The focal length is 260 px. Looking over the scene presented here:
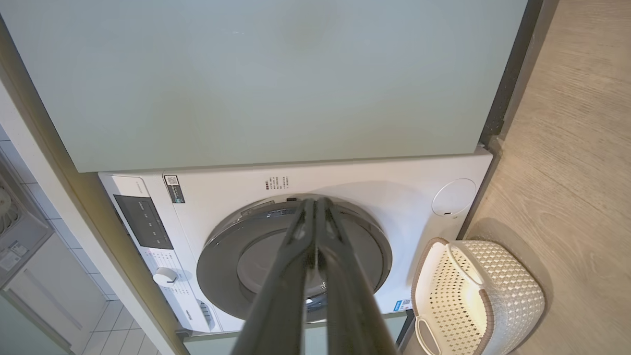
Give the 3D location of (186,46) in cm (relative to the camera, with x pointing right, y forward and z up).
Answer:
(-18.6, 36.1, 18.9)

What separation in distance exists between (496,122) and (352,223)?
37.9 cm

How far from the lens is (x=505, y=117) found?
537mm

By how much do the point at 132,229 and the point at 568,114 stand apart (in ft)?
2.806

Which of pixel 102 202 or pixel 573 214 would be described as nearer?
pixel 573 214

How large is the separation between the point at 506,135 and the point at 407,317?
27.03 inches

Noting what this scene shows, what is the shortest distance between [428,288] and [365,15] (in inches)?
26.55

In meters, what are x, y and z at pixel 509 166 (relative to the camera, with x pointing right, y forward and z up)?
(0.420, 0.536, 0.023)

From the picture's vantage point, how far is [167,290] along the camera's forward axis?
655 millimetres

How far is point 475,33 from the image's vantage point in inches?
15.84

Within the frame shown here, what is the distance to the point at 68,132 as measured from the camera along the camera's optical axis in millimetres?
394

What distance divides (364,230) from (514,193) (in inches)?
12.91

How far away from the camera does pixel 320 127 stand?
455 millimetres

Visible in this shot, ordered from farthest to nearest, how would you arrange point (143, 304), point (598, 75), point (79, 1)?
point (143, 304) → point (598, 75) → point (79, 1)

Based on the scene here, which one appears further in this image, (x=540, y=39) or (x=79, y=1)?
(x=540, y=39)

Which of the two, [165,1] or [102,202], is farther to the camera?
[102,202]

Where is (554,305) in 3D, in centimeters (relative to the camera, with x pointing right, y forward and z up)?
(43.7, 44.2, -23.5)

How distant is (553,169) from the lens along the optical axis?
441mm

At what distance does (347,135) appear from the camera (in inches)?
18.55

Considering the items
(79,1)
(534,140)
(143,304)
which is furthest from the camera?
(143,304)

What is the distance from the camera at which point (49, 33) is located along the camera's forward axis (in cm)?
32.1

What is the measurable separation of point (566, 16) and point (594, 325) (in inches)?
20.27

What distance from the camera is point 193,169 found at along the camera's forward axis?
0.468 metres
